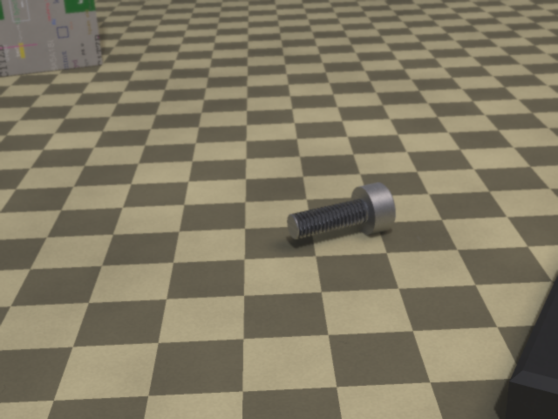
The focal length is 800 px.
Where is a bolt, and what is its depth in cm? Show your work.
Position in the image: (360, 211)
Endpoints: (287, 227), (394, 203)
Size in the image = √((394 − 287)² + (227 − 203)²) = 110 px
True size ≈ 3.3 cm
Distance = focal length × true size / size in the image = 800 × 3.3 / 110 = 24.0 cm
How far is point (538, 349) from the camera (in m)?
0.166
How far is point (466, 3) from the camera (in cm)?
59.7
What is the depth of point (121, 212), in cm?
27.1
